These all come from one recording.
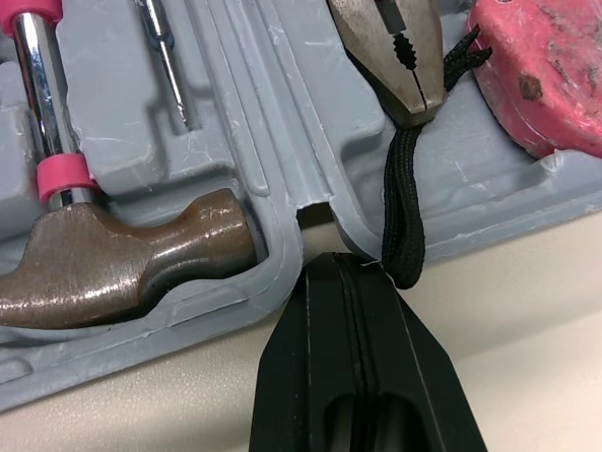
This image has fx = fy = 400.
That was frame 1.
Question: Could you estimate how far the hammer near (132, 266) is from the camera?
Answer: About 3.3 inches from the camera.

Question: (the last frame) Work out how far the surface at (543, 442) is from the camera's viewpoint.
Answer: I'd say 3.7 inches.

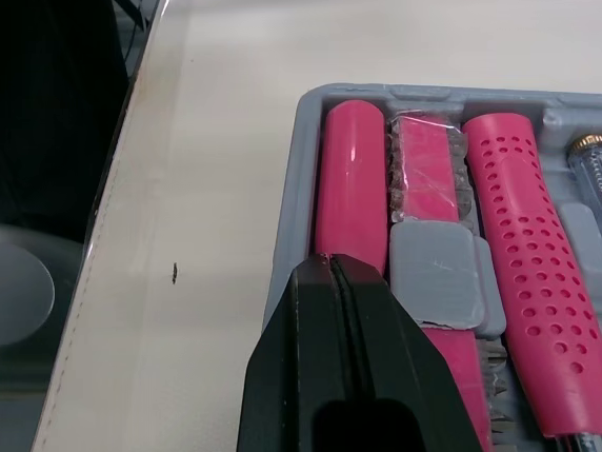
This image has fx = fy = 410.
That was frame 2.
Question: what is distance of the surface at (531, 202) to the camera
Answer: It's about 4.5 inches away.

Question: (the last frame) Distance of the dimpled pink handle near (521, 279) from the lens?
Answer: About 4.2 inches.

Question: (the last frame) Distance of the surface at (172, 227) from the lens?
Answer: I'd say 5.6 inches.

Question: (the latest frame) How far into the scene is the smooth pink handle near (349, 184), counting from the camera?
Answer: The depth is 4.7 inches.

